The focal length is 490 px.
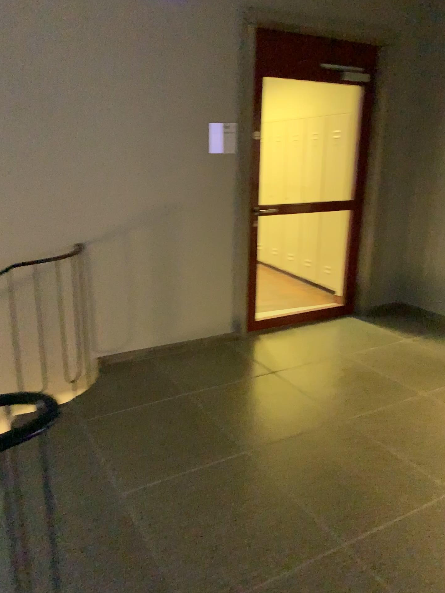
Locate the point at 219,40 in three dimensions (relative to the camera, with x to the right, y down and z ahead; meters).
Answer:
(-0.02, -1.80, 3.43)

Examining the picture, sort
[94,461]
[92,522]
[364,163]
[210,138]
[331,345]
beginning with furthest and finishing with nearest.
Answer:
[364,163] > [331,345] > [210,138] > [94,461] > [92,522]

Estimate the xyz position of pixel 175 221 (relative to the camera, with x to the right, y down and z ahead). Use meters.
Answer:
(-0.34, -0.55, 3.62)

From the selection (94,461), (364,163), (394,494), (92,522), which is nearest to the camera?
(92,522)

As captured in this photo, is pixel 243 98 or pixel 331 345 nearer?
pixel 243 98

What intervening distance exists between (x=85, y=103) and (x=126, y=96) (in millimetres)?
284

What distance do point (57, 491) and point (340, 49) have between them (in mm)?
3792

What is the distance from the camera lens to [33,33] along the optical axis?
2862 millimetres

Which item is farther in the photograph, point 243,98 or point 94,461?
point 243,98

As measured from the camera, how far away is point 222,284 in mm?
3974

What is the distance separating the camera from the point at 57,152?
3.09 metres

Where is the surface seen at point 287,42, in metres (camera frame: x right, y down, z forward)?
(0.50, -1.94, 3.75)

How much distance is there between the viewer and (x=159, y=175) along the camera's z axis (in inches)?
136

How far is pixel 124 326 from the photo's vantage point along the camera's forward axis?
365 centimetres

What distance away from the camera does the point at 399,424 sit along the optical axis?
9.33 ft

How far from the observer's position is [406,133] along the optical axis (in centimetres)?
450

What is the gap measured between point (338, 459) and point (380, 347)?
1648mm

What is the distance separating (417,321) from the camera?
15.1 ft

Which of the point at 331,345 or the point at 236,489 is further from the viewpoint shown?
the point at 331,345

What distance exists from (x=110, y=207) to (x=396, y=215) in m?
2.79

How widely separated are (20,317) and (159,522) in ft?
5.55

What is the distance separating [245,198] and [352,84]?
1419 millimetres

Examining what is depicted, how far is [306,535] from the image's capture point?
6.64 feet
